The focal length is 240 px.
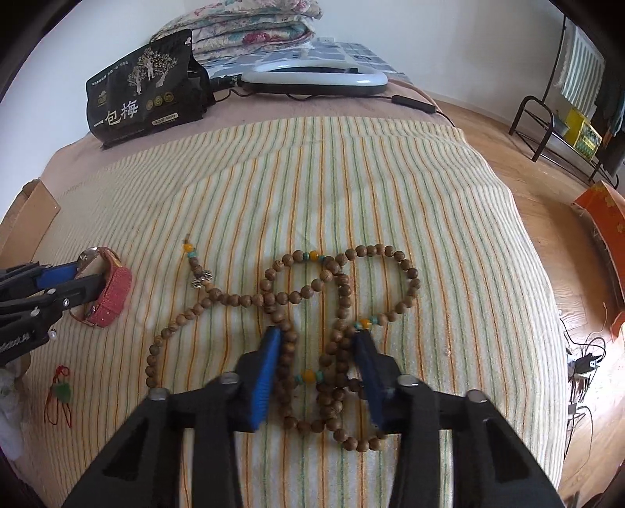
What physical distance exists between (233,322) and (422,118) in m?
0.324

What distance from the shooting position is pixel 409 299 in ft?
0.414

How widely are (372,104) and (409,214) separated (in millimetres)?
219

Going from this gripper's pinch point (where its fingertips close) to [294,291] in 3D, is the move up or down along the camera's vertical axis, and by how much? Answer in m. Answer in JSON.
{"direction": "up", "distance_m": 0.026}

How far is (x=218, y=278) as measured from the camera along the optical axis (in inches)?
5.29

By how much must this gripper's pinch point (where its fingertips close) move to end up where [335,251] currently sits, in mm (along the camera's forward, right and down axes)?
(13, 12, -48)

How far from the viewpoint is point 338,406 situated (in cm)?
10.1

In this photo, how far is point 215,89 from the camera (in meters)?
0.320

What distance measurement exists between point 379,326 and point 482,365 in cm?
6.9

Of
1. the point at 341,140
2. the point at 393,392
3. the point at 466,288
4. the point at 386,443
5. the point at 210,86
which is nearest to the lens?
the point at 393,392

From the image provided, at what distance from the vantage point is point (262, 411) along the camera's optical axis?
0.231ft

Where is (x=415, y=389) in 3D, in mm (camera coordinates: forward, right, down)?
(69, 34, 40)

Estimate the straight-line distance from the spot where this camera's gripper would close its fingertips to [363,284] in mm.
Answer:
39

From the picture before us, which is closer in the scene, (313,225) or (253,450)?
(253,450)

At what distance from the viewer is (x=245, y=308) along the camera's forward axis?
0.412 feet

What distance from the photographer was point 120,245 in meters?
0.149

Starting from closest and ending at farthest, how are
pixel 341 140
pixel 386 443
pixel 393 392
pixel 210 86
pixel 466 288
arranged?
pixel 393 392 < pixel 386 443 < pixel 466 288 < pixel 341 140 < pixel 210 86

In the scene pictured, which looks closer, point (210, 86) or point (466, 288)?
point (466, 288)

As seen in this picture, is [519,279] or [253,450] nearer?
[253,450]

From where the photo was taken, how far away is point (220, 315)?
0.406 feet

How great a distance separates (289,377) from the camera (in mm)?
108

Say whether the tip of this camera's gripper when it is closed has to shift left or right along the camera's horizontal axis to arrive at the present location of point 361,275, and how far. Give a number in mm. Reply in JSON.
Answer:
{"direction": "right", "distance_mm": 25}

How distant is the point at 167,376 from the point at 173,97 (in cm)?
34.0

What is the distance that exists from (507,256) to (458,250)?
0.167 feet

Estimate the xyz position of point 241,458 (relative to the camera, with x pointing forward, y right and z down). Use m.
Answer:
(0.087, -0.035, 0.091)

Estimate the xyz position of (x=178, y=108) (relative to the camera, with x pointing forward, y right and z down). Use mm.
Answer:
(239, -191, -229)

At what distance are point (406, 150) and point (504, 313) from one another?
0.545 feet
